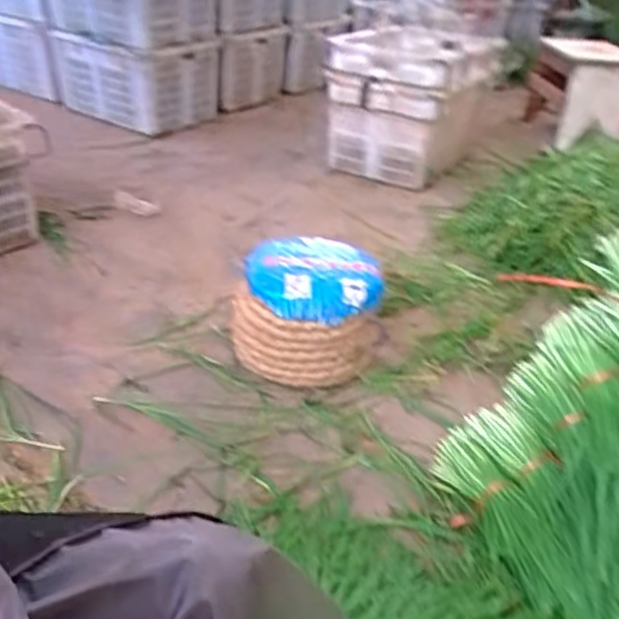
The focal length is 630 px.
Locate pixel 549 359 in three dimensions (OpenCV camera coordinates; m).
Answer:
(0.392, 0.082, 1.024)

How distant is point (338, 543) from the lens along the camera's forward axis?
100.0 cm

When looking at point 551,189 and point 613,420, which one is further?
point 551,189

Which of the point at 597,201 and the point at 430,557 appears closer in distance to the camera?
the point at 430,557

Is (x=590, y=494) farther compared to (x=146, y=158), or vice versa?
(x=146, y=158)

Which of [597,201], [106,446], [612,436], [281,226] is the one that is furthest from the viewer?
[281,226]

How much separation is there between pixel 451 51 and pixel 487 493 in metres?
1.92

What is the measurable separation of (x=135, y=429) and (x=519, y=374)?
74.6cm

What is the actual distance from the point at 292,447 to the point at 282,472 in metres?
0.06

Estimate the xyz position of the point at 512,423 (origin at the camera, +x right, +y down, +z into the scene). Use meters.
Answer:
(0.353, 0.198, 1.093)

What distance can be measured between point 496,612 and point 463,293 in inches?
37.68

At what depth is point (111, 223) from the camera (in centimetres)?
203.4

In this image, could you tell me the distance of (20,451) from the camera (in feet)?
3.83

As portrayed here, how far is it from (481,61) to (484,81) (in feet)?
0.28

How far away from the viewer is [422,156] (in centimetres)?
214.7

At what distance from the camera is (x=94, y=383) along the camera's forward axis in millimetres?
1358

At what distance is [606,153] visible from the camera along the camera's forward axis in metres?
1.89

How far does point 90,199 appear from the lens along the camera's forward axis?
78.08 inches

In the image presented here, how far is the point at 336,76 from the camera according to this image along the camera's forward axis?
1920mm

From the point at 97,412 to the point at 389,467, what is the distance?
60.5 centimetres

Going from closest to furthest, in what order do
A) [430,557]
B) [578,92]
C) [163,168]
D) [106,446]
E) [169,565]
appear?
[169,565]
[430,557]
[106,446]
[163,168]
[578,92]

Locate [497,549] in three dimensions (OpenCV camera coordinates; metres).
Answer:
(0.299, 0.383, 1.000)

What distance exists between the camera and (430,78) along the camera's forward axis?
2.08m
